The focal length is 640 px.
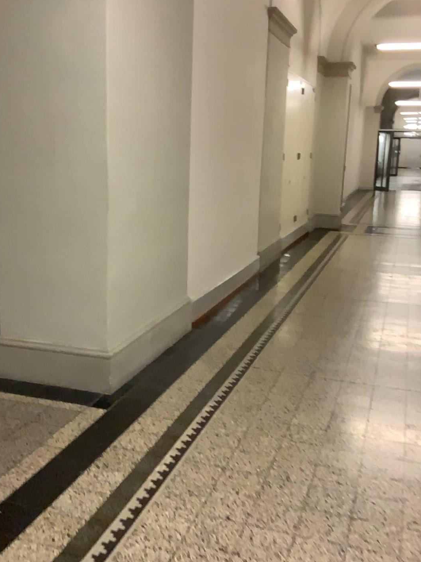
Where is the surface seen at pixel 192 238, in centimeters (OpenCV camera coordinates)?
(-14, -33, 492)

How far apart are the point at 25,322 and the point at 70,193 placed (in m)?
0.88

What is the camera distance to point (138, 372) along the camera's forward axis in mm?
4256

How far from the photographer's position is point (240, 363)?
14.9ft

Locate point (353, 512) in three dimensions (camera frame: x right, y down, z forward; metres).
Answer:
(0.60, 0.98, 2.75)

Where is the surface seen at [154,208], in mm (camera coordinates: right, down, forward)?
(-387, -492, 4329)

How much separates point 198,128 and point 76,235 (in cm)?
151

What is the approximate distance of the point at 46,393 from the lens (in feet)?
12.6

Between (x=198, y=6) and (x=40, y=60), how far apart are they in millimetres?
1520

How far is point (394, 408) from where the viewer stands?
3858mm

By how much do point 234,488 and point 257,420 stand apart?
30.3 inches

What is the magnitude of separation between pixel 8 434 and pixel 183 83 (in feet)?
8.83

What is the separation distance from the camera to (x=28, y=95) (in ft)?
12.0

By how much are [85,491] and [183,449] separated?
60cm

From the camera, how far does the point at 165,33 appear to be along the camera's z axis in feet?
13.9

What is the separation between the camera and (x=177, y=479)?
2.95 meters

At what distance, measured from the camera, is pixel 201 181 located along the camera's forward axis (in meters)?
4.93

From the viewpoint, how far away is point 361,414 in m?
3.76
